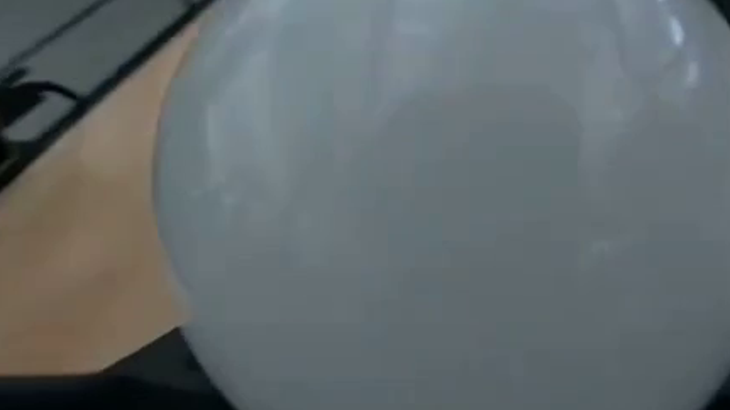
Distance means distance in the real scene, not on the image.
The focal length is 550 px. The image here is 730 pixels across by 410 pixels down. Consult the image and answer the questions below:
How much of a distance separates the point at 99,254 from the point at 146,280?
3.4cm

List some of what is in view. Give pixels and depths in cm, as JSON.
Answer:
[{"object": "globe", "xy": [471, 175], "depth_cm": 5.3}]

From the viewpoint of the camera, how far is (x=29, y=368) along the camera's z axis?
0.217m

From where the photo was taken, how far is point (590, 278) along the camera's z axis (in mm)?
53

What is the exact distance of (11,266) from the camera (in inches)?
10.23

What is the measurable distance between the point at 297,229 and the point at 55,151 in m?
0.325

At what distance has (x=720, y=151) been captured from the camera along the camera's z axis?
0.055 metres

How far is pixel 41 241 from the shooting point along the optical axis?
270 mm

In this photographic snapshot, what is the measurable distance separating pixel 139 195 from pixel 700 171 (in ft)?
0.902

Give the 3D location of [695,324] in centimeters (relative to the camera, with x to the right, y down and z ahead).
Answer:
(3.2, 1.2, 5.5)

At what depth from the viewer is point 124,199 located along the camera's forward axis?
0.284m

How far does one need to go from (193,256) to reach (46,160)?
312 mm

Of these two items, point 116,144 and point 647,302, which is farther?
point 116,144

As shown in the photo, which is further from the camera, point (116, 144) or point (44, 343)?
point (116, 144)

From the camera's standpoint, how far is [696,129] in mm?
54

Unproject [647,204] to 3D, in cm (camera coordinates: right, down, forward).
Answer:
(2.7, 0.0, 5.3)

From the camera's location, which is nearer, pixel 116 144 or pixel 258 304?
pixel 258 304

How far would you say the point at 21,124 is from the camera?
0.313 m
